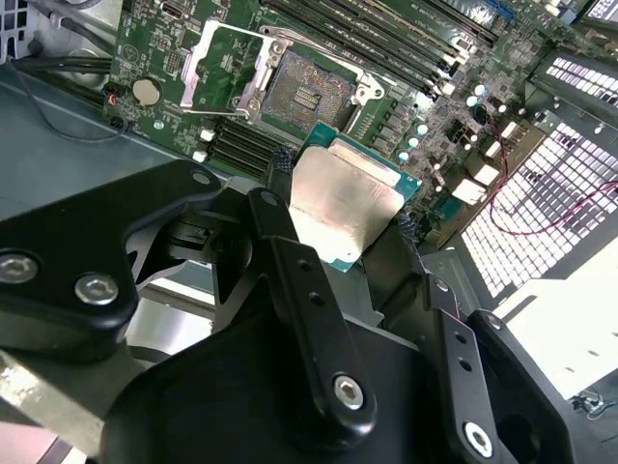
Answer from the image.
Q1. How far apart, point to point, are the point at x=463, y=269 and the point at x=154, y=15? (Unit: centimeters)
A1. around 29.5 cm

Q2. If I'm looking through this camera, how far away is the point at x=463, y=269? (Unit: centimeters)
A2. around 30.2 cm

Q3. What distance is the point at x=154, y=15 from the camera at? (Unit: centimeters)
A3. around 26.7 cm

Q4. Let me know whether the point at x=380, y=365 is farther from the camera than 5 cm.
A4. yes

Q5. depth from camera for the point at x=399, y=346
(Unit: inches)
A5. around 3.4 in

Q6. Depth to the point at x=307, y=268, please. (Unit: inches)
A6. around 3.4 in

